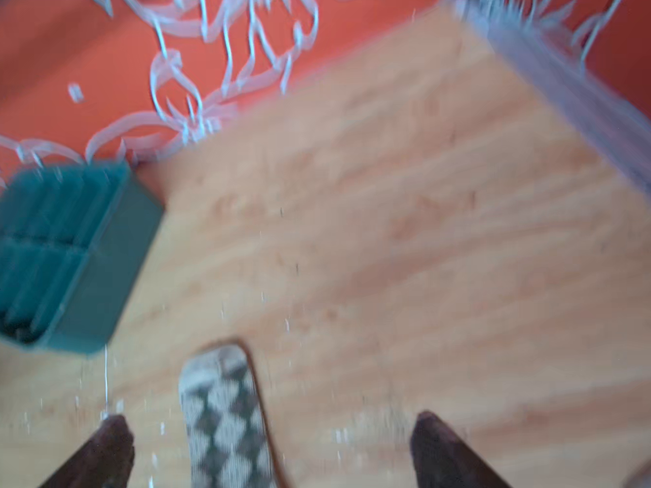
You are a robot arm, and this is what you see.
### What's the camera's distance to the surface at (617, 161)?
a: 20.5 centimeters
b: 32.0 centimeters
b

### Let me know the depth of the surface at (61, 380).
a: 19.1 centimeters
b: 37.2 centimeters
b

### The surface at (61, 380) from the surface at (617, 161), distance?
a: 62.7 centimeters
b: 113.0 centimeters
a

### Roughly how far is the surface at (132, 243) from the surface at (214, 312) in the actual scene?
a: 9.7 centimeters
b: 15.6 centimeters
b

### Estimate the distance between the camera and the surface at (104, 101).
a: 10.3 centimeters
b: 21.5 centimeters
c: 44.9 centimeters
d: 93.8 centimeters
c

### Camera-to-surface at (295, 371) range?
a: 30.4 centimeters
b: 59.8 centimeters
a

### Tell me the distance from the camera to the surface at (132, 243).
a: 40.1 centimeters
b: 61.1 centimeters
a

